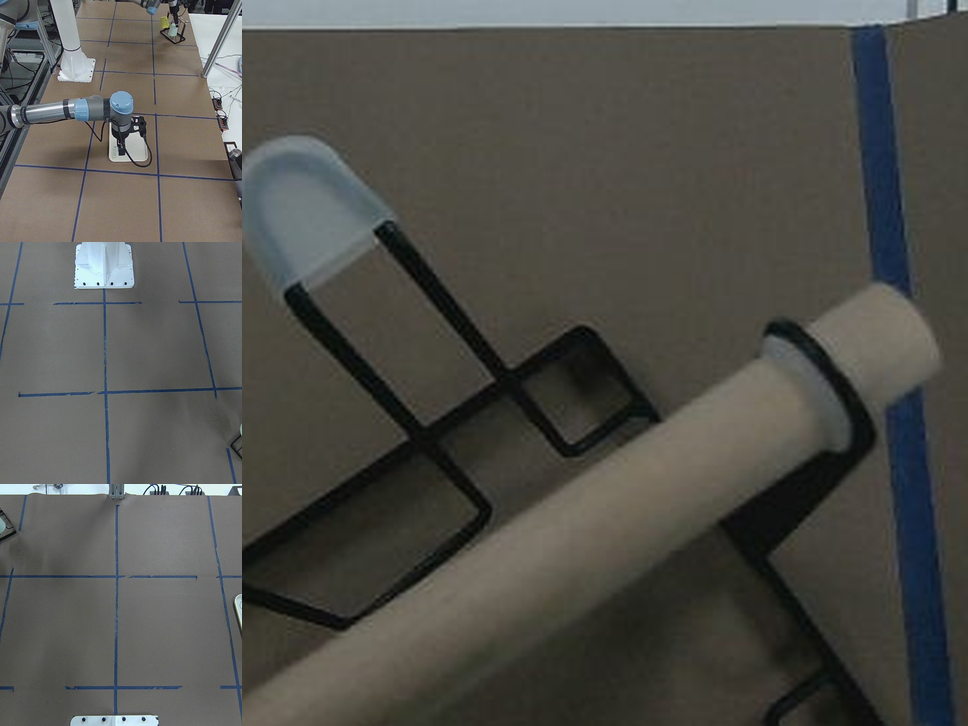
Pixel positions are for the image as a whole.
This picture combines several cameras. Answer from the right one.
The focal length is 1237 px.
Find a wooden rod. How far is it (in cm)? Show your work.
Location: (536, 592)
Edge pixels: (471, 545), (536, 645)
Size in pixels = √((536 - 471)² + (645 - 545)²) = 119 px
Physical size ≈ 1.4 cm
Distance from the camera = focal length × physical size / size in pixels = 1237 × 1.4 / 119 = 14.6 cm
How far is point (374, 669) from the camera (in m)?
0.14
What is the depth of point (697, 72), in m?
0.37
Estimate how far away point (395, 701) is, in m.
0.14
